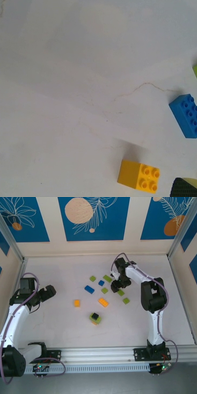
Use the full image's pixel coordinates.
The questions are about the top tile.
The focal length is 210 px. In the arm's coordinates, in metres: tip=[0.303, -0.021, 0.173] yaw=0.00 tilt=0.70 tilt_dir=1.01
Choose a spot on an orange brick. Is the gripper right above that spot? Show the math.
Orange brick: pixel (138, 175)
Going straight down, the gripper lands at: (17, 158)
Offset right in the picture ≈ 0.137 m
Offset up in the picture ≈ -0.024 m
Picture right, in the arm's axes = (cos(yaw), sin(yaw)) = (cos(0.00), sin(0.00)) = (1.000, 0.000)
Picture up, in the arm's axes = (-sin(yaw), cos(yaw)) = (0.000, 1.000)
Move = offset right × picture right + offset up × picture up = 0.137 × (1.000, 0.000) + (-0.024) × (0.000, 1.000) = (0.137, -0.024) m
New position = tip + move = (0.303, -0.021) + (0.137, -0.024) = (0.440, -0.045) m
Distance to move = √(0.137² + (-0.024)²) = 0.139 m
Lined up (within 0.02 m)? 0.139 ≥ 0.02, so no
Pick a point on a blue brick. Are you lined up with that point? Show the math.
Blue brick: pixel (188, 116)
Going straight down, the gripper lands at: (17, 158)
Offset right in the picture ≈ 0.249 m
Offset up in the picture ≈ 0.051 m
Picture right, in the arm's axes = (cos(yaw), sin(yaw)) = (cos(0.00), sin(0.00)) = (1.000, 0.000)
Picture up, in the arm's axes = (-sin(yaw), cos(yaw)) = (0.000, 1.000)
Move = offset right × picture right + offset up × picture up = 0.249 × (1.000, 0.000) + 0.051 × (0.000, 1.000) = (0.249, 0.051) m
New position = tip + move = (0.303, -0.021) + (0.249, 0.051) = (0.552, 0.030) m
Distance to move = √(0.249² + 0.051²) = 0.254 m
Lined up (within 0.02 m)? 0.254 ≥ 0.02, so no
